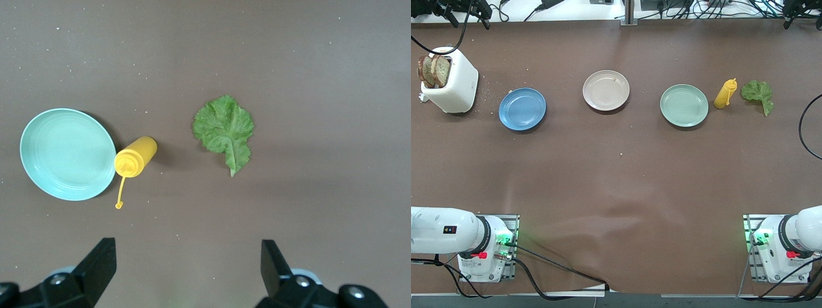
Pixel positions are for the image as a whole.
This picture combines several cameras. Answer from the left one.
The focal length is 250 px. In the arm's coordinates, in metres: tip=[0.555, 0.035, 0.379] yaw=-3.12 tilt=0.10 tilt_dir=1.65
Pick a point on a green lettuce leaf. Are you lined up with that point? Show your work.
Green lettuce leaf: pixel (225, 128)
Where the gripper would land: (199, 144)
Error right in the image ≈ 0.055 m
Error up in the image ≈ 0.036 m
Image right, in the arm's axes = (cos(yaw), sin(yaw)) = (cos(-3.12), sin(-3.12)) = (-1.000, -0.022)
Image up, in the arm's axes = (-sin(yaw), cos(yaw)) = (0.022, -1.000)
Move = error right * image right + error up * image up = 0.055 * (-1.000, -0.022) + 0.036 * (0.022, -1.000) = (-0.054, -0.037) m
Goal = tip + move = (0.555, 0.035) + (-0.054, -0.037) = (0.501, -0.002) m
Distance to move = sqrt((-0.054)^2 + (-0.037)^2) = 0.065 m
Lined up (within 0.02 m)? 0.065 >= 0.02, so no
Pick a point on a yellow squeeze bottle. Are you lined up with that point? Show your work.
Yellow squeeze bottle: pixel (136, 156)
Where the gripper would land: (199, 144)
Error right in the image ≈ -0.097 m
Error up in the image ≈ 0.007 m (measured parallel to the ground, though from here the point appears below the landing spot)
Image right, in the arm's axes = (cos(yaw), sin(yaw)) = (cos(-3.12), sin(-3.12)) = (-1.000, -0.022)
Image up, in the arm's axes = (-sin(yaw), cos(yaw)) = (0.022, -1.000)
Move = error right * image right + error up * image up = -0.097 * (-1.000, -0.022) + 0.007 * (0.022, -1.000) = (0.097, -0.005) m
Goal = tip + move = (0.555, 0.035) + (0.097, -0.005) = (0.652, 0.030) m
Distance to move = sqrt(0.097^2 + (-0.005)^2) = 0.097 m
Lined up (within 0.02 m)? 0.097 >= 0.02, so no
